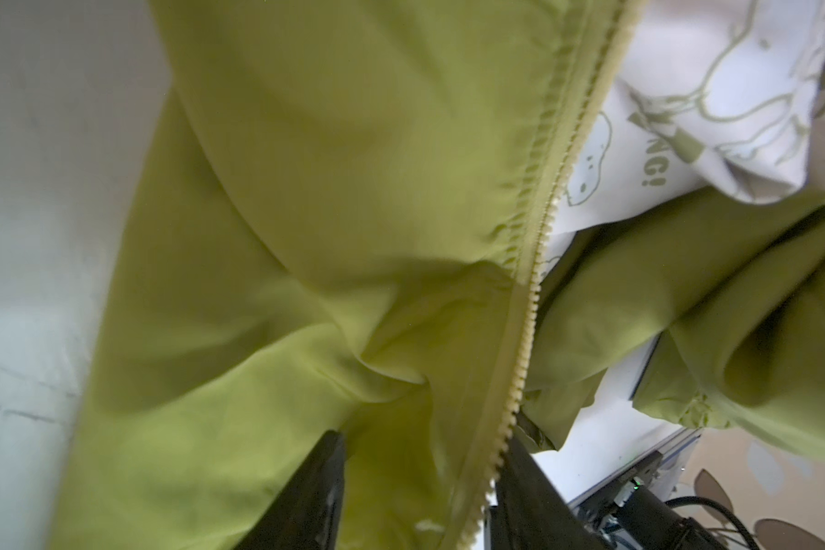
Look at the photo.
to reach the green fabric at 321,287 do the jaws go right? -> No
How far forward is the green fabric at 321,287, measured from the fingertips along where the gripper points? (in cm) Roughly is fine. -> Roughly 3 centimeters
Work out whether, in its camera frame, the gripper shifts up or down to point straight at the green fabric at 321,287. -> Up
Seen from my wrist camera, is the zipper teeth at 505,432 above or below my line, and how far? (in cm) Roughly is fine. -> Up 2 centimeters
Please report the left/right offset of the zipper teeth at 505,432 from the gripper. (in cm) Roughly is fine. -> Right 2 centimeters
